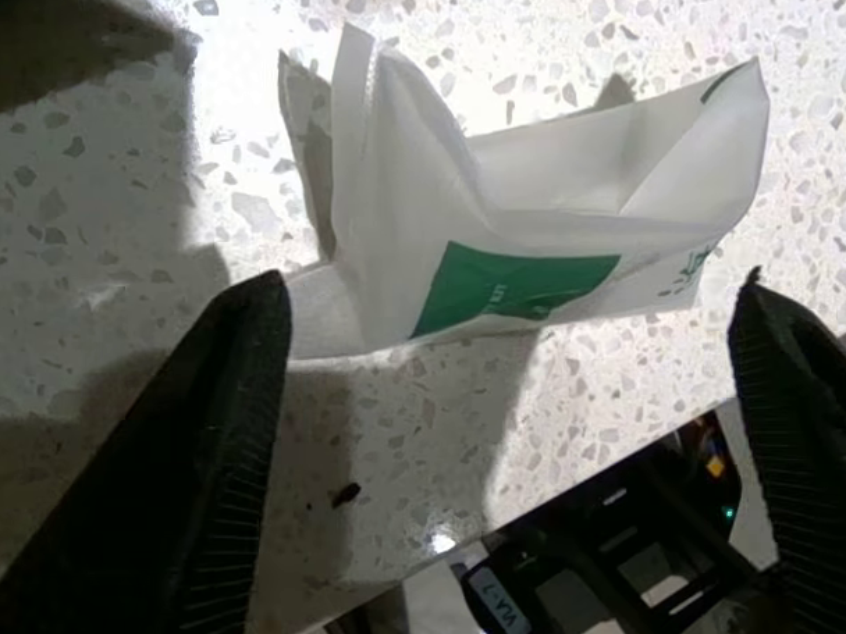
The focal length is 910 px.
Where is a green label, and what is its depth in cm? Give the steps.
Location: (483, 284)
Endpoints: (428, 290), (616, 265)
Apparent span = √((616 - 428)² + (290 - 265)²) = 190 px
Physical span ≈ 2.9 cm
Distance from the camera = focal length · physical span / apparent span = 910 · 2.9 / 190 = 13.9 cm
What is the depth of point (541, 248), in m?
0.133
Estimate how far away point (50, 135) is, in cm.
14.8
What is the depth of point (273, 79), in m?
0.157
